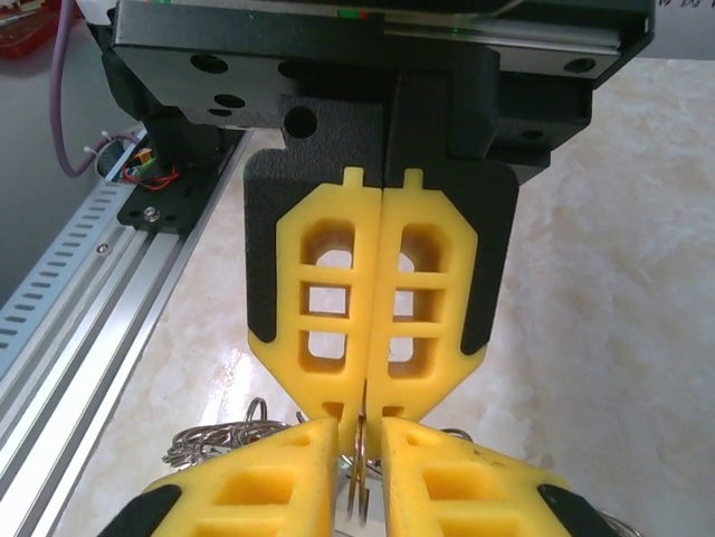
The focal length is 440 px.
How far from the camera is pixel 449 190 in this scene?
0.084 m

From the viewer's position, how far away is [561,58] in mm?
90

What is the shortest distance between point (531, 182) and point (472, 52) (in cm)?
35.9

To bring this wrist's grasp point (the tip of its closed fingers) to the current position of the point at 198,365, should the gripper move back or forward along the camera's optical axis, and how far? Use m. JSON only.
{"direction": "forward", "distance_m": 0.216}

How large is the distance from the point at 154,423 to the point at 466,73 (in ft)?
0.948

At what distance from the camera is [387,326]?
0.300 feet

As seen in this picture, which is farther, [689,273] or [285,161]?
[689,273]

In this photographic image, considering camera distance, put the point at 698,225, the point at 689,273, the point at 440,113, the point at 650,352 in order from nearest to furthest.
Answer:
the point at 440,113 < the point at 650,352 < the point at 689,273 < the point at 698,225

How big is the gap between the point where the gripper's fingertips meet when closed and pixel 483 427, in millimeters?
209

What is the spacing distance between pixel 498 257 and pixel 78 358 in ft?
1.091

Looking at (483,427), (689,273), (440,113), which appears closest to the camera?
(440,113)

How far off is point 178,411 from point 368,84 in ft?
0.885

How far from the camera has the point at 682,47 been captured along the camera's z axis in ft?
1.866

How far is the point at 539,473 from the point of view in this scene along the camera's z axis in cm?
6.7

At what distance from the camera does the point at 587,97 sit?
104mm

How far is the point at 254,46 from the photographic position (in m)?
0.079

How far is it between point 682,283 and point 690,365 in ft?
0.234

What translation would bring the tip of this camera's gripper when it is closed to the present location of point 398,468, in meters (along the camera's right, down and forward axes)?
(0.006, -0.005, -0.024)

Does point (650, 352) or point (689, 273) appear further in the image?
point (689, 273)

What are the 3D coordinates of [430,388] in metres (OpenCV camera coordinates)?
(0.016, 0.025, 0.096)

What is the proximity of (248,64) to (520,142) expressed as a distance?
7.4cm

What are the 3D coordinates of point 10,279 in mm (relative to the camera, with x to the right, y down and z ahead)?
(-291, 5, 364)

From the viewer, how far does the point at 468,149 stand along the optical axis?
3.24 inches

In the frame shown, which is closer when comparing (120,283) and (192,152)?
(120,283)

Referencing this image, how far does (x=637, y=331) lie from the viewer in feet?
1.024

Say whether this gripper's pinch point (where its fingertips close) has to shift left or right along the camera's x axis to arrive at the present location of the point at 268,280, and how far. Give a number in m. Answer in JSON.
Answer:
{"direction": "left", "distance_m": 0.019}

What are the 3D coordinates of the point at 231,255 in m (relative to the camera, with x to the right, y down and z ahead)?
(-0.106, -0.015, 0.369)
